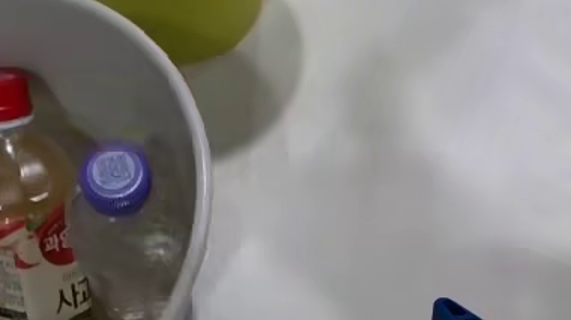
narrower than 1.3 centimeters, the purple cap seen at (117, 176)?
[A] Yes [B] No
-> [B]
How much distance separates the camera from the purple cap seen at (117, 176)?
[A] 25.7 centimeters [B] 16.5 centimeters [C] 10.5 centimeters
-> [A]
